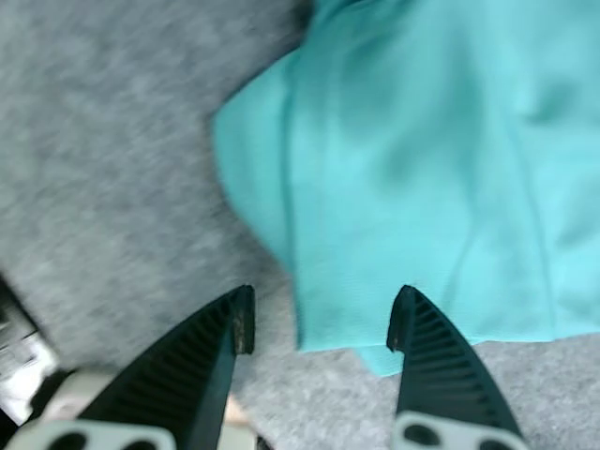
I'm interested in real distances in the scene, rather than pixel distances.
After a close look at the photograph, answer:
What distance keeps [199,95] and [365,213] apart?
0.069 meters

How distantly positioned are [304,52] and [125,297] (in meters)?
0.113

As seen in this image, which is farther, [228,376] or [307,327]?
[307,327]

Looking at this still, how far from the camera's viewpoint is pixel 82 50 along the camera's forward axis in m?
0.137

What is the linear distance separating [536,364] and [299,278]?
116 millimetres

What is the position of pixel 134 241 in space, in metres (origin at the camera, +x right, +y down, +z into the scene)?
(-0.060, 0.008, 0.160)

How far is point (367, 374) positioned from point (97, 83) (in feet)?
0.504

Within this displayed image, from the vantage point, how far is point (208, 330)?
0.347 ft

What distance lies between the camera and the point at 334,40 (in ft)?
0.438

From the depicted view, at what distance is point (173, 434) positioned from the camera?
0.249 ft

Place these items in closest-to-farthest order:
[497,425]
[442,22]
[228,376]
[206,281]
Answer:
[497,425], [228,376], [442,22], [206,281]

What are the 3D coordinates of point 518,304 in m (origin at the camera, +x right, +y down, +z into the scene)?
(0.085, 0.032, 0.161)

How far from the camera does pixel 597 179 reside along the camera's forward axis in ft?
0.491

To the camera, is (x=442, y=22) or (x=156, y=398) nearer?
(x=156, y=398)

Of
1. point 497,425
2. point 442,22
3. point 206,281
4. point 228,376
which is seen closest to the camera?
point 497,425

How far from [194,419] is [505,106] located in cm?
13.4

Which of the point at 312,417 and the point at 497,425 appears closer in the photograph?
the point at 497,425

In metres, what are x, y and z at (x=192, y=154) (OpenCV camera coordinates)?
(-0.036, -0.023, 0.150)

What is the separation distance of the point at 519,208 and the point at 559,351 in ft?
0.243

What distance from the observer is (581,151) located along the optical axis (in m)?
0.150

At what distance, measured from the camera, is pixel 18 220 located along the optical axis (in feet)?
0.513

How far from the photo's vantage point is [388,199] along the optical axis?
147 mm

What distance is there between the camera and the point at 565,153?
151 millimetres
